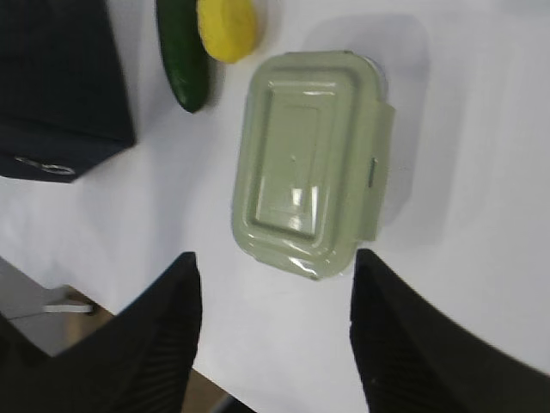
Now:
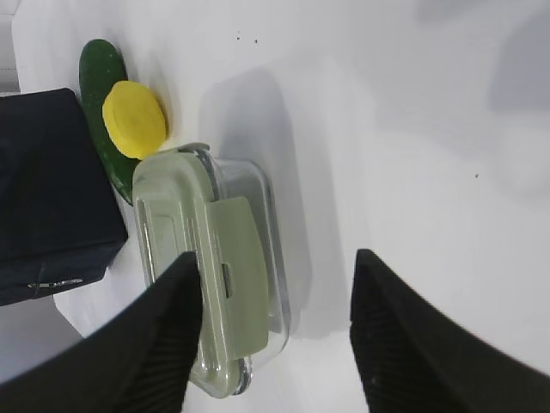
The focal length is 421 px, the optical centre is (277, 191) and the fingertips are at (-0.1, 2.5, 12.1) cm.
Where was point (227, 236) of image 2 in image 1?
[383, 135]
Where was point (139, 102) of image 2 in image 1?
[243, 6]
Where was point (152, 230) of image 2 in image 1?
[274, 119]
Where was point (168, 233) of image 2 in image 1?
[303, 122]
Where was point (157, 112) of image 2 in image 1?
[253, 21]
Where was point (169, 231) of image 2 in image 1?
[308, 121]
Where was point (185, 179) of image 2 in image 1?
[358, 76]
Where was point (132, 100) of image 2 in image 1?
[239, 1]
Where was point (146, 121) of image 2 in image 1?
[246, 25]
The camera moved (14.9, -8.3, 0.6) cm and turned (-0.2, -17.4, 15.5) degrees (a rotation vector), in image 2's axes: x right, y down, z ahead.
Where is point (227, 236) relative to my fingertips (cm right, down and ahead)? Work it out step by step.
Match in image 1: (383, 135)
Lens distortion: small
Without the rotation = (383, 135) rotated by (0.2, 17.4, -15.5) degrees = (511, 78)
Shift in x = 511 - 227 = 284 px
Pixels from centre = 511 - 277 = 234 px
Depth = (focal length * move right - pixels from centre * move ahead) / shift = (421 * 14.9 - 234 * 0.6) / 284 = (6272.9 - 140.4) / 284 = 6132.5 / 284 = 21.6 cm
Right of the camera = (x - centre x) * depth / focal length = (227 - 277) * 21.6 / 421 = -2.6 cm
Down from the camera = (y - centre y) * depth / focal length = (236 - 191) * 21.6 / 421 = 2.3 cm
From the fingertips = (right, down, depth) - fingertips = (-2.6, 2.3, 21.6) - (-0.1, 2.5, 12.1) = (-2.5, -0.2, 9.5) cm
Between the fingers? no
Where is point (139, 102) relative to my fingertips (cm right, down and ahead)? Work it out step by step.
Match in image 1: (243, 6)
Lens distortion: small
Without the rotation = (243, 6) rotated by (0.2, 17.4, -15.5) degrees = (321, 2)
Shift in x = 321 - 139 = 182 px
Pixels from centre = 321 - 277 = 44 px
Depth = (focal length * move right - pixels from centre * move ahead) / shift = (421 * 14.9 - 44 * 0.6) / 182 = (6272.9 - 26.4) / 182 = 6246.5 / 182 = 34.3 cm
Right of the camera ~ -11.1 cm
Down from the camera ~ -7.2 cm
From the fingertips = (right, down, depth) - fingertips = (-11.1, -7.2, 34.3) - (-0.1, 2.5, 12.1) = (-11.0, -9.7, 22.2) cm
Between the fingers? no
